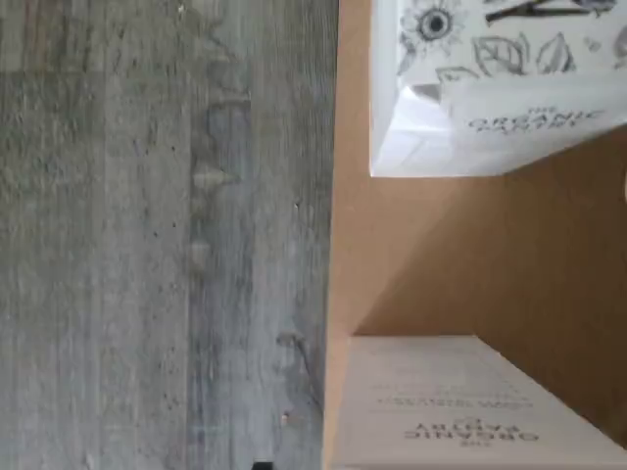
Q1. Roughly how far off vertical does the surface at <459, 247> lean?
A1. 87 degrees

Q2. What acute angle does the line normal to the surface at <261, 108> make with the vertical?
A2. 0 degrees

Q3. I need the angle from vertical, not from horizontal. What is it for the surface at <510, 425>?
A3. 1 degree

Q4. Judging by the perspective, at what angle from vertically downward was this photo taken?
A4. 2 degrees

